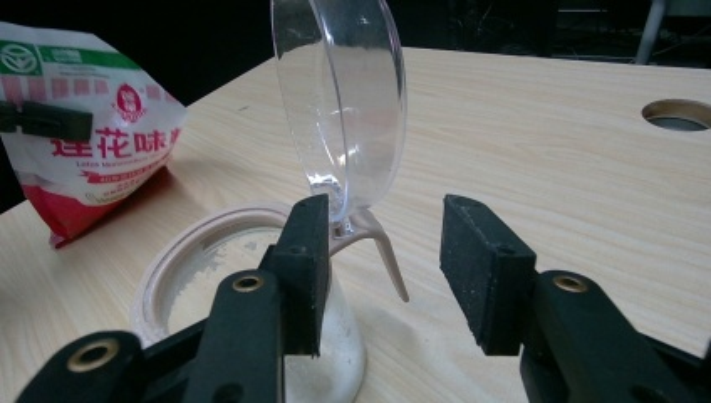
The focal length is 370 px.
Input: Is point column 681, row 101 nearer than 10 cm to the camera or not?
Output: no
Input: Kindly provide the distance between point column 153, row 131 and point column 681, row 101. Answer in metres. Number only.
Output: 0.459
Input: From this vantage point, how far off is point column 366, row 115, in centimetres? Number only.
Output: 9.4
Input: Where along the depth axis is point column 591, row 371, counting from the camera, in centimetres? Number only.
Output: 4.8
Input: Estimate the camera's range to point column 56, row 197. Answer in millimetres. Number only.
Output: 302
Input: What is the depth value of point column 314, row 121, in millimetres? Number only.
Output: 153
